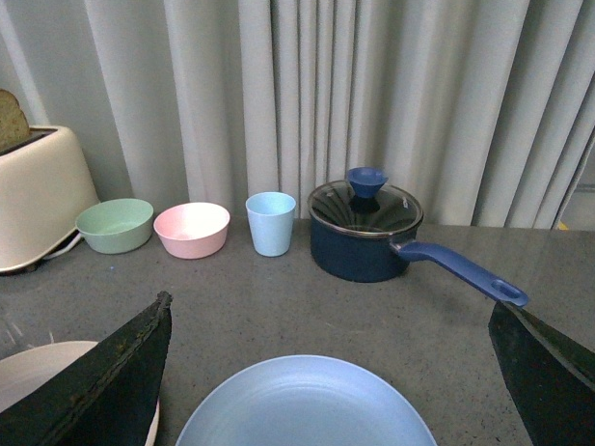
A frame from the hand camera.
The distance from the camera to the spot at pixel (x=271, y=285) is 21.4 inches.
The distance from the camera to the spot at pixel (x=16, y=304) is 19.8 inches.
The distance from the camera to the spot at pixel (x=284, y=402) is 14.7 inches.
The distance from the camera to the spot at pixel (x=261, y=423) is 14.0 inches.
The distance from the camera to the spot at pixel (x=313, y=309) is 19.8 inches.
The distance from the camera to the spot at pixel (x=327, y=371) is 15.4 inches.
